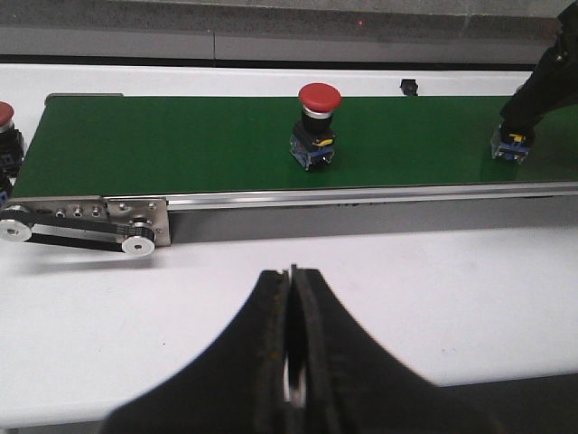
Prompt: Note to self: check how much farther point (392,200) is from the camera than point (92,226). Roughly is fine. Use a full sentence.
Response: Taking point (92,226) as the reference, point (392,200) is farther away by 57 mm.

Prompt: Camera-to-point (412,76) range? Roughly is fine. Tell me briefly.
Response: The camera's distance to point (412,76) comes out to 699 mm.

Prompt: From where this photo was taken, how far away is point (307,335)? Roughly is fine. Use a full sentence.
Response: In this image, the depth of point (307,335) is roughly 86 mm.

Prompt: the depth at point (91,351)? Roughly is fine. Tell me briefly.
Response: Along the camera's viewing axis, point (91,351) is 358 mm out.

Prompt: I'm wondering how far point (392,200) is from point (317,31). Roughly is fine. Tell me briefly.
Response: Straight-line distance, point (317,31) to point (392,200): 327 mm.

